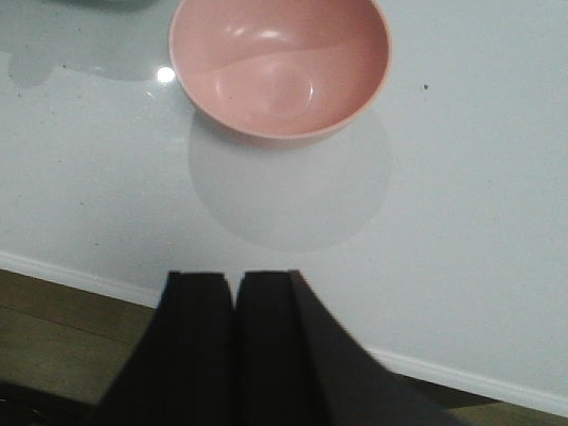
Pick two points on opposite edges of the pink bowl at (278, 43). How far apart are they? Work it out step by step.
Real size ~ 13.4 cm
Edge pixels: (169, 47), (389, 47)
Size in pixels = 389 - 169 = 220 px
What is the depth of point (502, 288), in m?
0.314
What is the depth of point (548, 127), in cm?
36.1
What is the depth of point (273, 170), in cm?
34.6
